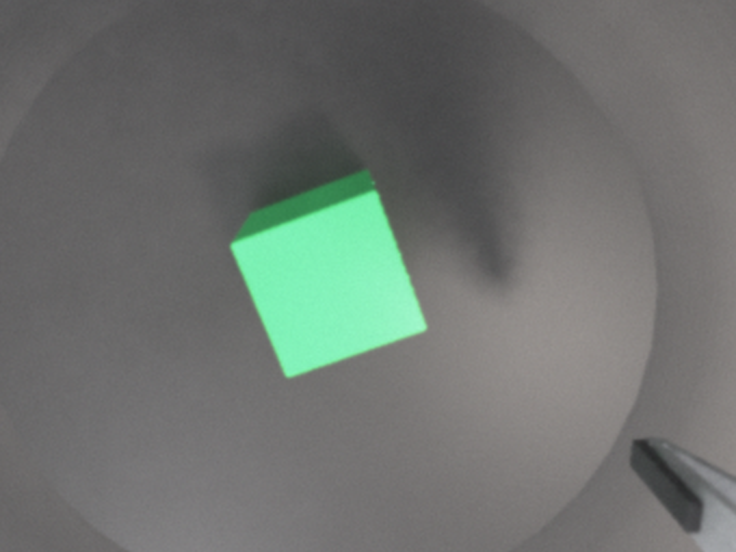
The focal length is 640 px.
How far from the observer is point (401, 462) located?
0.152 meters

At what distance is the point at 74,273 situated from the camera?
0.135 meters

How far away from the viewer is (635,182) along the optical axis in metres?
0.135

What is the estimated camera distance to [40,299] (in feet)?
0.448

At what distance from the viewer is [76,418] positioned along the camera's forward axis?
0.146 metres

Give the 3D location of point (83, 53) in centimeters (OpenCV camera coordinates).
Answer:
(-5.7, -4.4, 12.2)

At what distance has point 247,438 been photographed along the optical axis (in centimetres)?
14.9

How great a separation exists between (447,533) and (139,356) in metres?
0.083

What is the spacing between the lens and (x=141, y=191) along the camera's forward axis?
0.429ft

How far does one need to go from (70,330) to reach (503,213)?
0.097 meters

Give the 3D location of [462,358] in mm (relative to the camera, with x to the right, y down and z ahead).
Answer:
(20, 18, 145)

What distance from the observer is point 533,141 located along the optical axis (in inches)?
5.18
